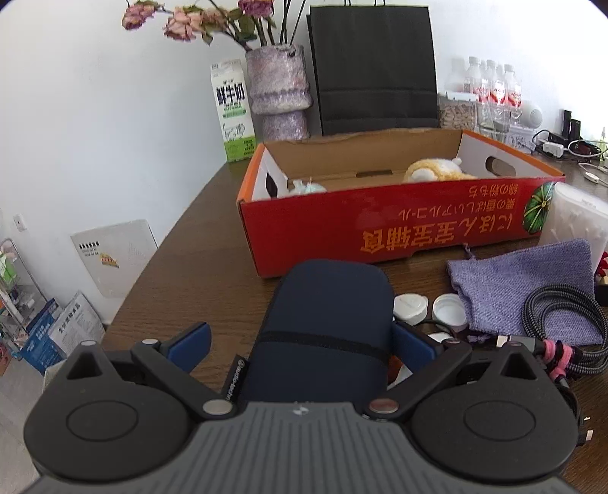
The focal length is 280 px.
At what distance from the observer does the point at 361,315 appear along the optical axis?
0.444 ft

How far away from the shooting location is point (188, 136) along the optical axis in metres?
0.674

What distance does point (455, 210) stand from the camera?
207 millimetres

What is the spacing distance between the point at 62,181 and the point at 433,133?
3.715ft

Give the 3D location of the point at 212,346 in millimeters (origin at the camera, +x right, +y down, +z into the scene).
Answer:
(-64, 67, 191)

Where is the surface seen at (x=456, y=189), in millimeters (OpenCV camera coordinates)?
(121, -51, 195)

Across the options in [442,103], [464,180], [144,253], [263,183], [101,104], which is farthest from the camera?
[144,253]

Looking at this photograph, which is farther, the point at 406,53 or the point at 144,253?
the point at 144,253

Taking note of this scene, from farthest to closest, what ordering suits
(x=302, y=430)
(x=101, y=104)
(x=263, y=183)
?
(x=101, y=104)
(x=263, y=183)
(x=302, y=430)

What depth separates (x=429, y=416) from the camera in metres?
0.052

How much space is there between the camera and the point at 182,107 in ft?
2.062

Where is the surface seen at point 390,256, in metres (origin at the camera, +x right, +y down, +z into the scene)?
(0.075, 0.002, 0.233)

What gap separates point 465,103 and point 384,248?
528mm

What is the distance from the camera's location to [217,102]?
53.5 cm

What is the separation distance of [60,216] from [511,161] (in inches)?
52.47

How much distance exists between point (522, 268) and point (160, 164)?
33.10 inches

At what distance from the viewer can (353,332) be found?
5.00 inches

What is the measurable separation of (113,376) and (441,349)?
0.114 meters

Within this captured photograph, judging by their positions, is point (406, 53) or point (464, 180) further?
point (406, 53)

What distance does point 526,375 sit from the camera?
0.216 ft

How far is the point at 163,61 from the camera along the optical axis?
1.805ft

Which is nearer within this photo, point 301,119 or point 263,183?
point 263,183

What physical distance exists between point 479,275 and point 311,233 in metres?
0.141
